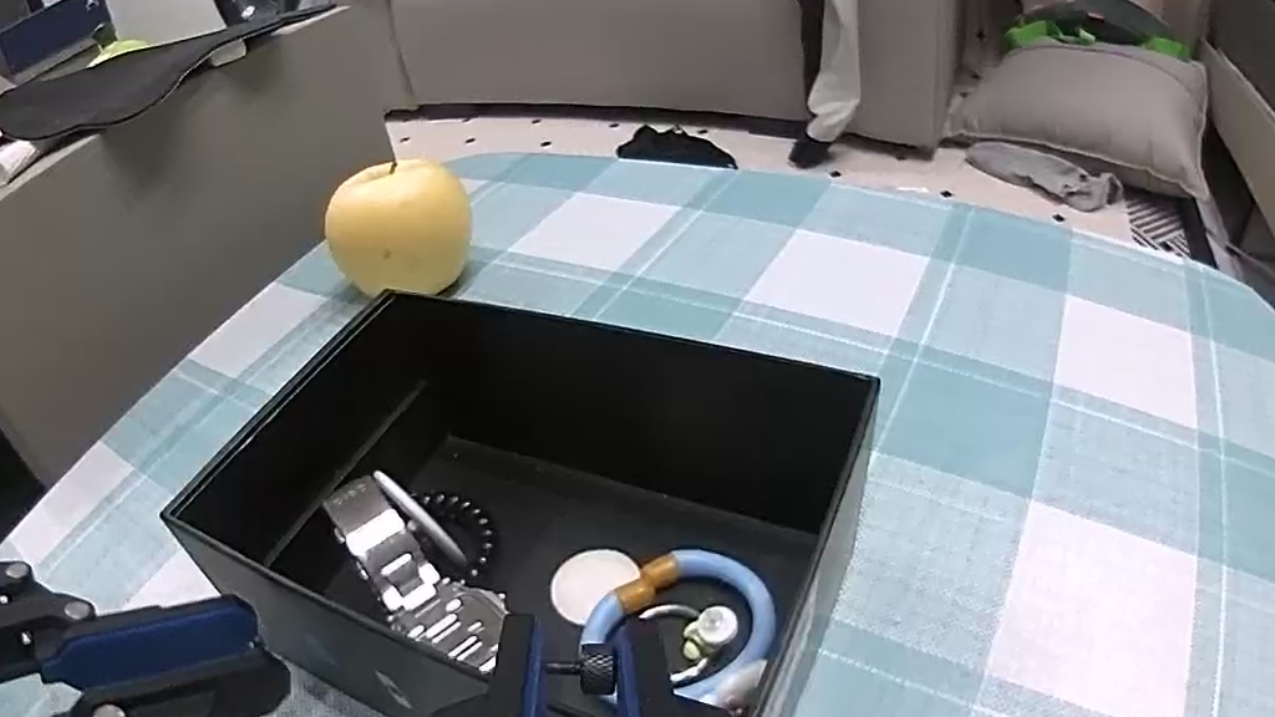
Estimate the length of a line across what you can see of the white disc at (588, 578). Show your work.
Actual span: about 2.9 cm
Opposite edges: (554, 610), (620, 551)
Apparent span = sqrt((620 - 554)^2 + (610 - 551)^2) = 89 px
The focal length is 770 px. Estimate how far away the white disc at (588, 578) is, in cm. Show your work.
Distance = focal length * actual span / apparent span = 770 * 2.9 / 89 = 25.1 cm
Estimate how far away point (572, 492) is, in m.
0.280
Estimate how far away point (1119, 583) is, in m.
0.211
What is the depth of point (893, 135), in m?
1.173
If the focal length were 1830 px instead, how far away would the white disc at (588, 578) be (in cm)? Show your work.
Distance = focal length * actual span / apparent span = 1830 * 2.9 / 89 = 59.6 cm
